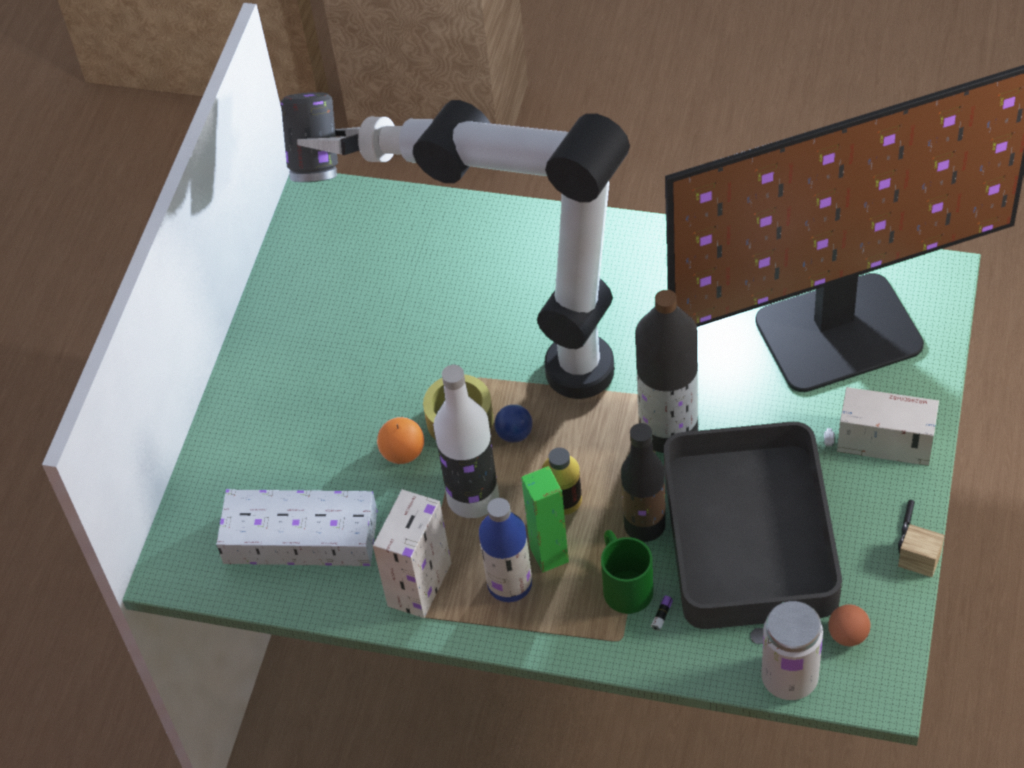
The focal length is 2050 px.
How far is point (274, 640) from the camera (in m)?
3.660
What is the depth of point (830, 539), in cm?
283.5
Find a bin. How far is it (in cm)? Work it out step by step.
Location: (750, 523)
Opposite edges: (673, 535), (829, 514)
Size in pixels = √((829 − 673)² + (535 − 514)²) = 157 px
Actual size ≈ 22.2 cm
Distance = focal length × actual size ÷ size in pixels = 2050 × 22.2 ÷ 157 = 289.9 cm
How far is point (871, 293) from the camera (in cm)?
314.5
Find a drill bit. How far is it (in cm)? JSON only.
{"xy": [906, 522], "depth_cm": 289.8}
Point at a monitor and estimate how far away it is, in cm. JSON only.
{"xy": [844, 223], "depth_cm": 290.0}
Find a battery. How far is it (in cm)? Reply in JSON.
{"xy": [662, 613], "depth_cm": 283.5}
